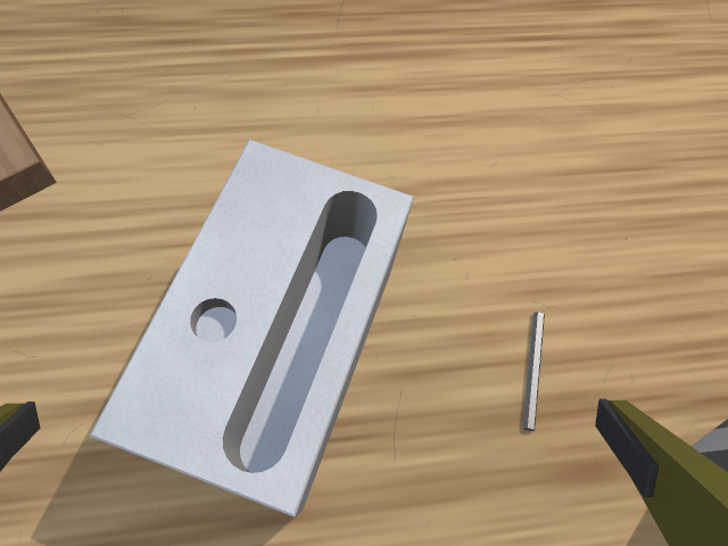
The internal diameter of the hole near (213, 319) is 0.012 meters.
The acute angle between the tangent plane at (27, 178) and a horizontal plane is 90 deg.
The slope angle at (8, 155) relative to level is 0 deg.
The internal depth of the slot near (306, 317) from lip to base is 0.030 meters.
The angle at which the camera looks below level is 68 deg.
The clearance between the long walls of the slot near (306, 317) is 0.015 meters.
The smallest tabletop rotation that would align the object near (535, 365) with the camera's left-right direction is 78 deg.
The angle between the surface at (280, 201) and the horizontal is 0 deg.
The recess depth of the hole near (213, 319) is 0.007 meters.
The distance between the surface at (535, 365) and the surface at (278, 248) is 0.106 meters.
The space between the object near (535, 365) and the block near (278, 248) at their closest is 0.056 meters.
